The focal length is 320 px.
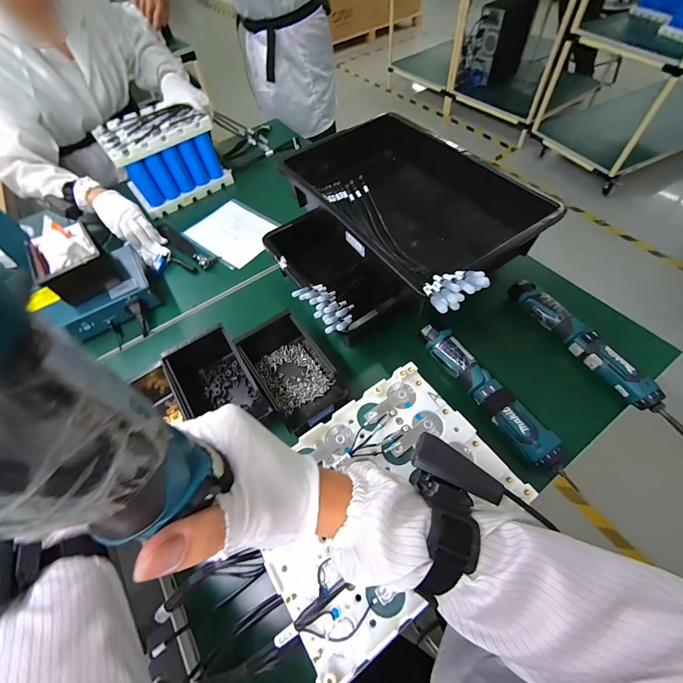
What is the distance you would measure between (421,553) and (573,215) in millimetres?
2062

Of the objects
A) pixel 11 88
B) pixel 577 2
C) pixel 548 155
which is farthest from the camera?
pixel 548 155

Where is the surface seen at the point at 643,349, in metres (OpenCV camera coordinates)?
(0.499, 0.013, 0.532)

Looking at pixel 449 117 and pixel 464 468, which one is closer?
pixel 464 468

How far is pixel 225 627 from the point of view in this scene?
39.0cm

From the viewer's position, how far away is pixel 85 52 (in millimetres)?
752

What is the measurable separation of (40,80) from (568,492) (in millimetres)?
1800

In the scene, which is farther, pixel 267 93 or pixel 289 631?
pixel 267 93

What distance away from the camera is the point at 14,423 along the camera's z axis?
0.067 m

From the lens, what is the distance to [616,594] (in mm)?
193

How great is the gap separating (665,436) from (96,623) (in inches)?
84.24

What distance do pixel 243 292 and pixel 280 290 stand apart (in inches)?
2.95

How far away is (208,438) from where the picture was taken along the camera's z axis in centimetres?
19.1

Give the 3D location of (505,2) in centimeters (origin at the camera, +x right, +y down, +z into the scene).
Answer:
(99.2, -205.1, 195.0)

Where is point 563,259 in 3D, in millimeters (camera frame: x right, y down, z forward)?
(1178, -435, 1705)

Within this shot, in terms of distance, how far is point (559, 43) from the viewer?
1.613 metres

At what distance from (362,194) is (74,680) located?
722 mm

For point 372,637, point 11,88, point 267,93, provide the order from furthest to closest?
point 267,93 > point 11,88 > point 372,637

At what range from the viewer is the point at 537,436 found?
0.428 meters

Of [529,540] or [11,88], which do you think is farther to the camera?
[11,88]

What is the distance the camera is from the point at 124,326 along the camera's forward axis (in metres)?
0.620

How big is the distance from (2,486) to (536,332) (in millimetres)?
638

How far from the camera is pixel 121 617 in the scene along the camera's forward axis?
27.8 centimetres
